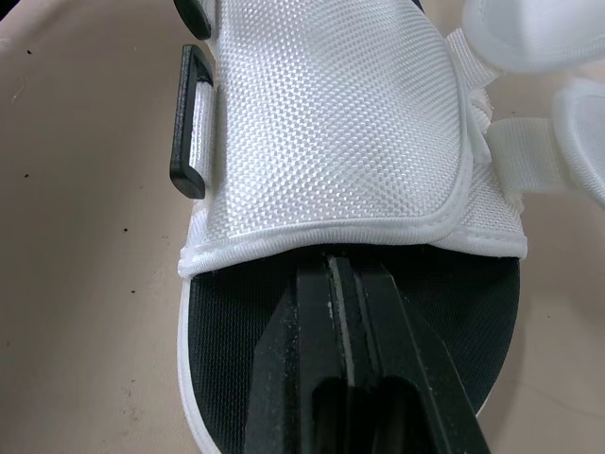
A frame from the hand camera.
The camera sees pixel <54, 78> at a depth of 16.0 cm.
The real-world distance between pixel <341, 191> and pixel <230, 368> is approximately 5.0 cm.
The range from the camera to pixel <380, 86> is 9.9 cm.
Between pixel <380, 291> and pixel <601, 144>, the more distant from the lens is pixel <601, 144>.
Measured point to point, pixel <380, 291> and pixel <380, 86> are 5.7 cm apart.
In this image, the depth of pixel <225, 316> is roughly 9.4 cm.
